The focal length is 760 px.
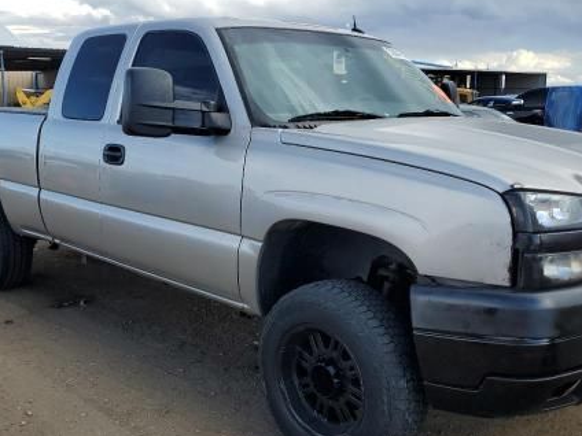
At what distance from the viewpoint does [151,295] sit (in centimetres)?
589

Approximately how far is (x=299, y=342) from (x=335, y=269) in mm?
459

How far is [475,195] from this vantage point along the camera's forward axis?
268 cm

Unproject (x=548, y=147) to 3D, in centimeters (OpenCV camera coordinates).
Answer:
(107, -29, 315)

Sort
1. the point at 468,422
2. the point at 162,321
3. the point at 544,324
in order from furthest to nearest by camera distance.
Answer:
the point at 162,321 → the point at 468,422 → the point at 544,324

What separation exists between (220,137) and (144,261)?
98 cm

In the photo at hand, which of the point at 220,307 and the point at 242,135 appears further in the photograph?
the point at 220,307

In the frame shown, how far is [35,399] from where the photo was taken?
3.95 meters

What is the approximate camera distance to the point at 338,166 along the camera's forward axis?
122 inches

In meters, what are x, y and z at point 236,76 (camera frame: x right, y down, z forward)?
(-0.27, -0.70, 3.74)

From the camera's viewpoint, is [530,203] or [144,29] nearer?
[530,203]

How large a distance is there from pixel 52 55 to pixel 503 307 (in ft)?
108

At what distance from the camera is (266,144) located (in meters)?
3.44

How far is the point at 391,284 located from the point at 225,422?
110 cm

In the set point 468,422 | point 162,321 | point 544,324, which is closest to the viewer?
point 544,324

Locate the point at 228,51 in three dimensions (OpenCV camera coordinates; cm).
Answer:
(-31, -84, 383)

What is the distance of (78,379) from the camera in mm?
4244

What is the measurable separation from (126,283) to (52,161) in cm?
170

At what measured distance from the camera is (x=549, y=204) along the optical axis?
2655mm

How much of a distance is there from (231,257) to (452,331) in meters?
1.27

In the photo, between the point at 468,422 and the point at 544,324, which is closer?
the point at 544,324

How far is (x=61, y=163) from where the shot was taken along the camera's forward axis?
4773 mm

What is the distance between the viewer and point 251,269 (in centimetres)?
350
